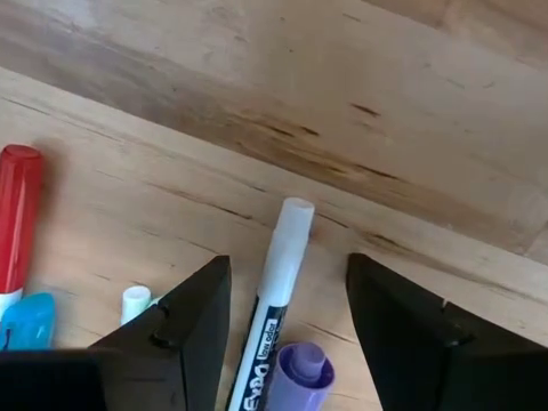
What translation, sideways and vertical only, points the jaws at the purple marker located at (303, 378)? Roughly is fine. 4 mm right / 28 mm down
